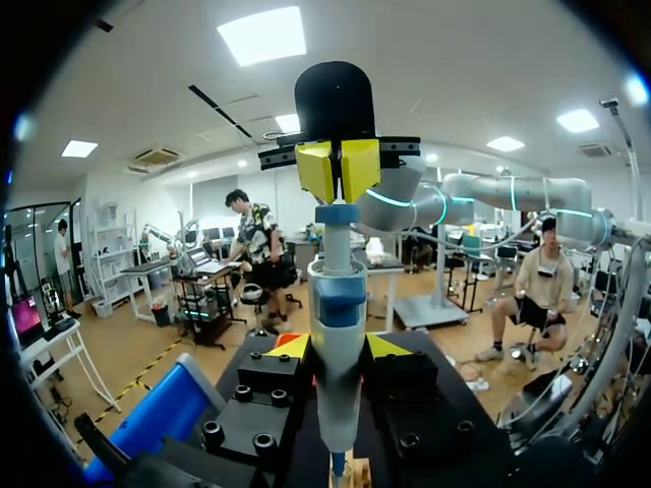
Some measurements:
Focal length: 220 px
### Checking: how far is the spot at (382, 105) from my camera right now? Report lengths in feet. Just the number.
7.4

### I'd like to know which is nearer the camera: the spot at (283, 216) or the spot at (393, 164).
spot at (393, 164)

### Identify the one closer to the camera: the spot at (350, 103) or the spot at (306, 246).
spot at (350, 103)

### In this picture, how far from the camera is the spot at (212, 144)? Report lengths in feet. Just the number.
9.8

### The spot at (212, 144) to the spot at (306, 246), how far? Report lengths in feet. Just the number.
8.5

### Determine the distance from the spot at (383, 302) to the spot at (283, 216). Report lengths in feet. Just the number.
11.3

### Calculate the distance from the spot at (393, 164) to the spot at (350, 103). Report lengths in feet. Just the number.
0.2

### What's the distance from my viewpoint to the spot at (383, 302)? Report lengths in feet. Just the number.
9.5

